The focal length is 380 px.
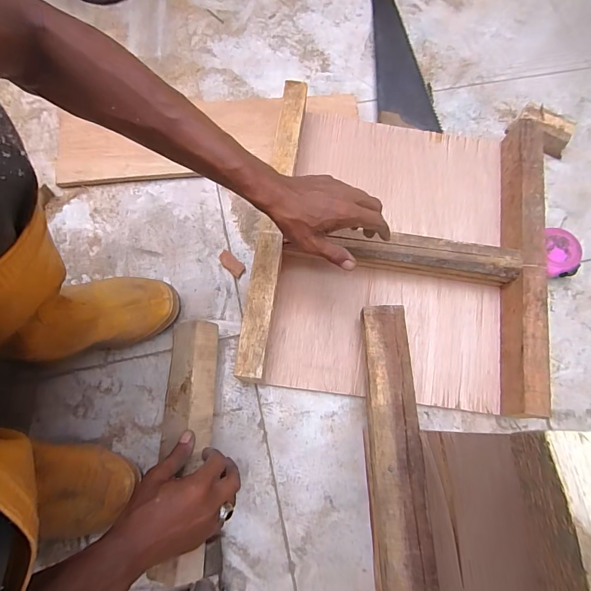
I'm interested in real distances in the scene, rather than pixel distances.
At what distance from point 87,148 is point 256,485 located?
61.1cm

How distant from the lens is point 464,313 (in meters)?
0.567

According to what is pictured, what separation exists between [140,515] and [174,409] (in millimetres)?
136

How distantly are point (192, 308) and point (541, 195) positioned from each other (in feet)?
1.801

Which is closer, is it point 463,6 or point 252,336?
point 252,336

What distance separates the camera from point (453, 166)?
0.615 metres

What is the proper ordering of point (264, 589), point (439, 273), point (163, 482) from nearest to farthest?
point (163, 482) < point (264, 589) < point (439, 273)

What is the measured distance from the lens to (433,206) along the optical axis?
0.611 m

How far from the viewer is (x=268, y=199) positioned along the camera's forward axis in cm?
37.8

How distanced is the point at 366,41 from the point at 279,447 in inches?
31.42

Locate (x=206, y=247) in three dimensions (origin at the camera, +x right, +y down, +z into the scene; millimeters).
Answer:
(-145, -79, 616)

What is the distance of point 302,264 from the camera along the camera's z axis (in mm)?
583

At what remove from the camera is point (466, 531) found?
35.5cm

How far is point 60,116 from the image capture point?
68.3cm

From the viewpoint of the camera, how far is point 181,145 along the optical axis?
0.347 meters

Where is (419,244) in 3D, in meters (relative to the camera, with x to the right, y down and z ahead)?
(0.175, -0.072, 0.531)

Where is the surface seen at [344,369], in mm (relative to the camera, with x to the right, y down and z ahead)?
(70, 105, 536)

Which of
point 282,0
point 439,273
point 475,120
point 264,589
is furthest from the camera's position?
point 282,0

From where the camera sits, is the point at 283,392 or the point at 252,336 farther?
the point at 283,392

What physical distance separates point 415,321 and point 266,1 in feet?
2.447

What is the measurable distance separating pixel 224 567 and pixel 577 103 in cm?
100.7

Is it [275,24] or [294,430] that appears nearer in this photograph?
[294,430]

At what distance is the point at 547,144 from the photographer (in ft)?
2.253
